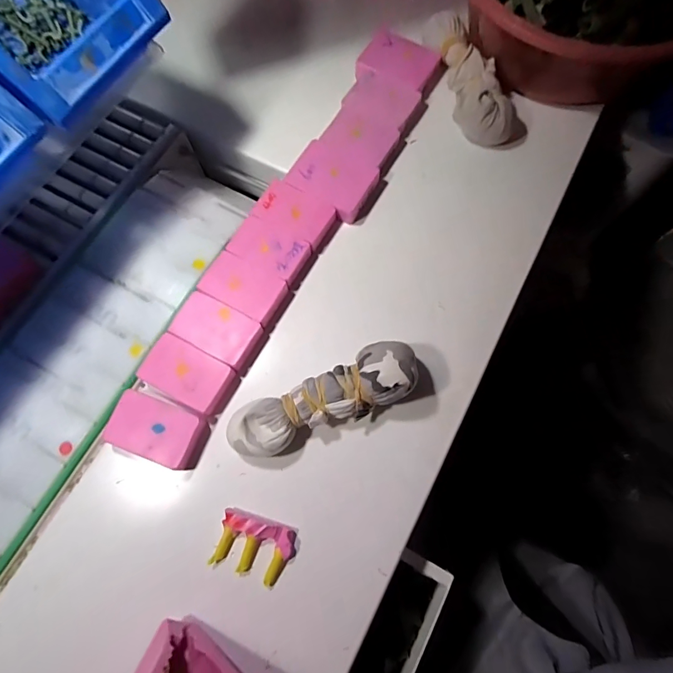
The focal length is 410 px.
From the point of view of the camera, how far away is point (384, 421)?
13.68 inches

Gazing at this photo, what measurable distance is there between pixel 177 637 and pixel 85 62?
0.397 m

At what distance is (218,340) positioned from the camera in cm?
35.2

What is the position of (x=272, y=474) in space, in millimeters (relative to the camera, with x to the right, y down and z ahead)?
(-53, 113, 337)

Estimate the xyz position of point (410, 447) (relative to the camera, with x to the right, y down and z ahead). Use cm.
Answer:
(6.1, 9.1, 33.8)

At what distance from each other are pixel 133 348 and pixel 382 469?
0.239 m

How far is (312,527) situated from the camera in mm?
326

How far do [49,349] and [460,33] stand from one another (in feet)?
1.690

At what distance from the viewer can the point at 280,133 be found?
1.443 feet

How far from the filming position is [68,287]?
38.2 cm

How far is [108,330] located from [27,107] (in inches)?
6.89

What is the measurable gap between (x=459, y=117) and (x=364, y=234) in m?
0.150

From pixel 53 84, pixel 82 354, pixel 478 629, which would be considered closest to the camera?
pixel 53 84

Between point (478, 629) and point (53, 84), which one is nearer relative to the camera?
point (53, 84)

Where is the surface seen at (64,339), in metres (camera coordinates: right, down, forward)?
(-0.243, 0.003, 0.368)

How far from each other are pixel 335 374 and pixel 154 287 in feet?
0.621

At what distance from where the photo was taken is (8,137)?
26.3 centimetres

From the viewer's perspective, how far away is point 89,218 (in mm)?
412

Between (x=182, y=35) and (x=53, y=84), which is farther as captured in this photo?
(x=182, y=35)

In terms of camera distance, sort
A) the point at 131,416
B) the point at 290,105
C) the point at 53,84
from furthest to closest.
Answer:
the point at 290,105 > the point at 131,416 > the point at 53,84

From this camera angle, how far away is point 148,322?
36.7 centimetres

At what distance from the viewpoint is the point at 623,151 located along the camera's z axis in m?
0.512
